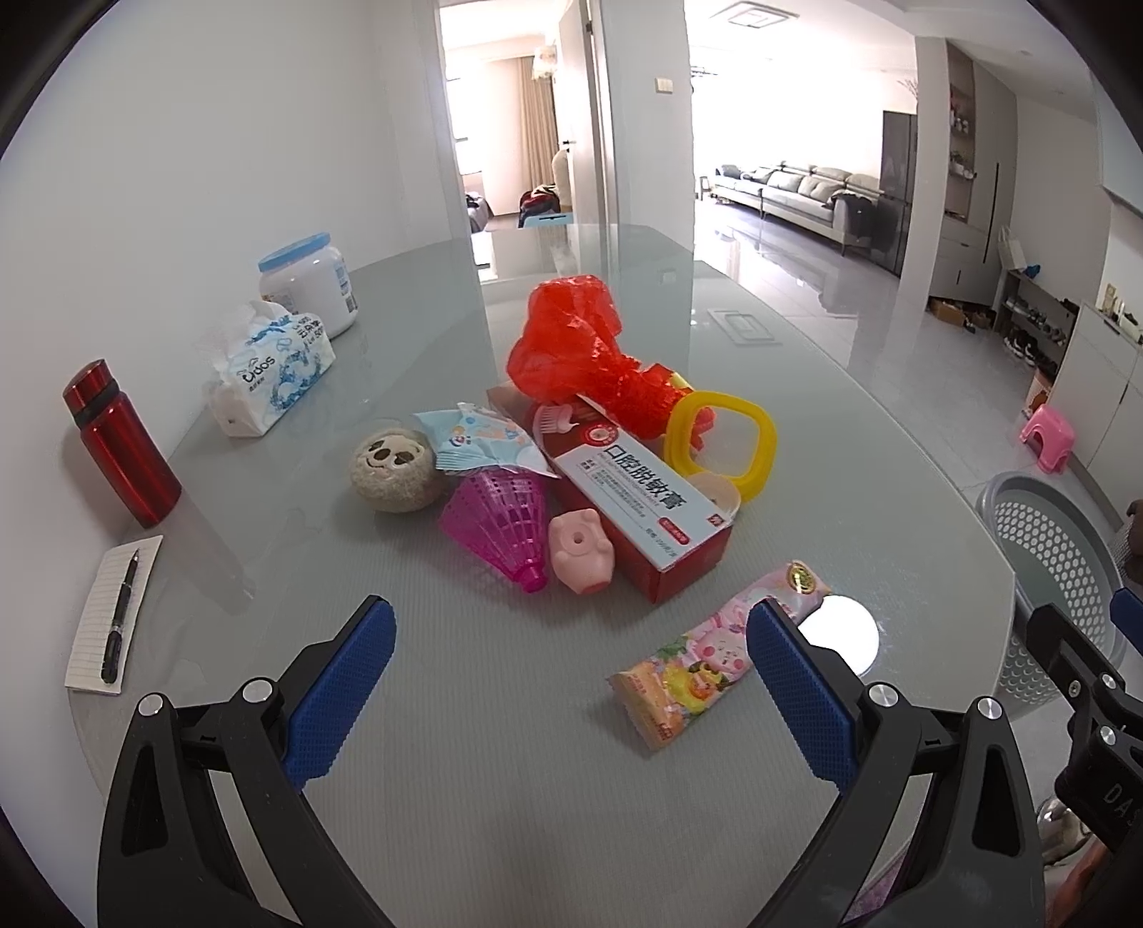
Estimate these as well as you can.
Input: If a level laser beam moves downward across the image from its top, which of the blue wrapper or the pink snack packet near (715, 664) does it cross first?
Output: The blue wrapper
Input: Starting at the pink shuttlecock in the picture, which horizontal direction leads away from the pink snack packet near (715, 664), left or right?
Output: Left
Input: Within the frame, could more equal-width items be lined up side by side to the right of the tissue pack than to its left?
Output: Yes
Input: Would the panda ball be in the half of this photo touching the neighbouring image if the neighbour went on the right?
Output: No
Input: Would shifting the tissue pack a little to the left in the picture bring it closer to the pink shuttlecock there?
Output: No
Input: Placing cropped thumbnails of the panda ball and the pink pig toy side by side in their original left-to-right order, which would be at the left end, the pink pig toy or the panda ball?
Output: The panda ball
